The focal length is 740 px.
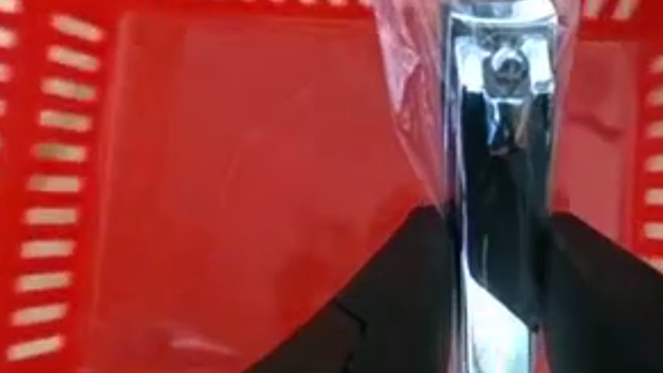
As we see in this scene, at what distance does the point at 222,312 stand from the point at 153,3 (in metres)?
0.072

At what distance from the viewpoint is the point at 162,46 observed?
0.177m

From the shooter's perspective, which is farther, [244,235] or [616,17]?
[244,235]

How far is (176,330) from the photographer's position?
0.177m

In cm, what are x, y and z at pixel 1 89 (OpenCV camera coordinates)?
(-6.3, -1.9, 15.2)

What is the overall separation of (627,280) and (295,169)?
0.104 meters

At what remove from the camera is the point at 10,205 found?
15.9cm

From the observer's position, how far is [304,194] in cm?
17.3

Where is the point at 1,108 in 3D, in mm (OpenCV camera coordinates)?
(-64, -16, 154)

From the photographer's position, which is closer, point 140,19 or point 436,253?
point 436,253

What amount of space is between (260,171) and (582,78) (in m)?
0.076

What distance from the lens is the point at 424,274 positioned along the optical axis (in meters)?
0.084

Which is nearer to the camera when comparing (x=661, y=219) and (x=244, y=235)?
(x=661, y=219)

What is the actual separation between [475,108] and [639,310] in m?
0.036

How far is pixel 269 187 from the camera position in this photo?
0.175 m

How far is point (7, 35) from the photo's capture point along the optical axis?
0.152 meters

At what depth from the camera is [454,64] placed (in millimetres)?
97

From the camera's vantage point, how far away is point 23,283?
16.6 cm

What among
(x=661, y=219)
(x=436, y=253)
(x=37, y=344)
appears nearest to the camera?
(x=436, y=253)

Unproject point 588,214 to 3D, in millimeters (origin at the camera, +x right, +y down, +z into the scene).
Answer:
(57, 6, 157)

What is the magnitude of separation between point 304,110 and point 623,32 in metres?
0.074

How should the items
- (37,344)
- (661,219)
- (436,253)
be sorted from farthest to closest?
(37,344)
(661,219)
(436,253)

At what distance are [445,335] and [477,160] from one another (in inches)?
0.91
